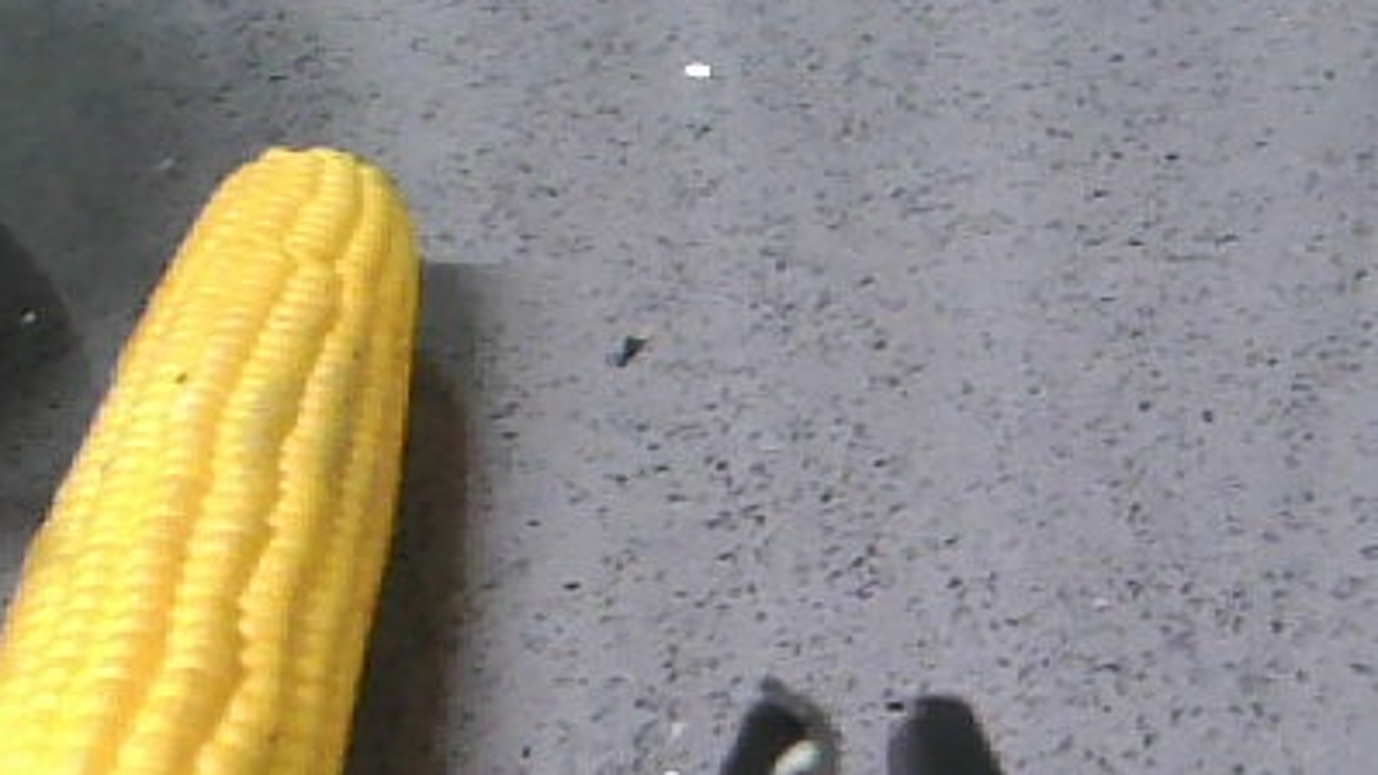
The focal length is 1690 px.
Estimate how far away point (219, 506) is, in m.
0.244
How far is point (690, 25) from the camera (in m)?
0.420
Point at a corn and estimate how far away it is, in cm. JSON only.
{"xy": [199, 565], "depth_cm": 23.6}
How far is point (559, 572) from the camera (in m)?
0.293
